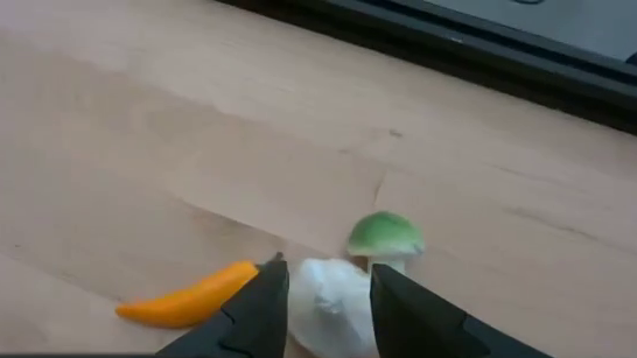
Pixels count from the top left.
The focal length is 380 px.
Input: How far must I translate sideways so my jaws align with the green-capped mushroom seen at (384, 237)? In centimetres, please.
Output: That's 2.0 centimetres to the right.
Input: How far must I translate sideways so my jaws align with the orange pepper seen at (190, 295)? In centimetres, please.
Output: That's 4.9 centimetres to the left.
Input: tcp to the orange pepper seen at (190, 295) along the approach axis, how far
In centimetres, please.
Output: The orange pepper seen at (190, 295) is 2.0 centimetres ahead.
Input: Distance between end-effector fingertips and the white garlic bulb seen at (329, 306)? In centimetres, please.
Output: About 2.1 centimetres straight-line.
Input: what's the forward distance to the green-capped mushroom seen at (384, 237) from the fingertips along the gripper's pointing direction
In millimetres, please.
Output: 25 millimetres ahead.
